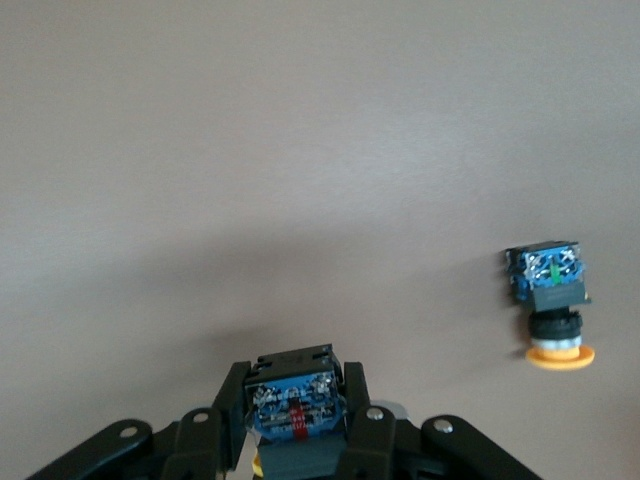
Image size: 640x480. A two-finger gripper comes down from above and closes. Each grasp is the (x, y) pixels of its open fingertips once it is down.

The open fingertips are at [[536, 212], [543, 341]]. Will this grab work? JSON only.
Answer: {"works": false, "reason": "finger_hits_object"}

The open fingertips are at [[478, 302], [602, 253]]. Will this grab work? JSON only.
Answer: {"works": true}

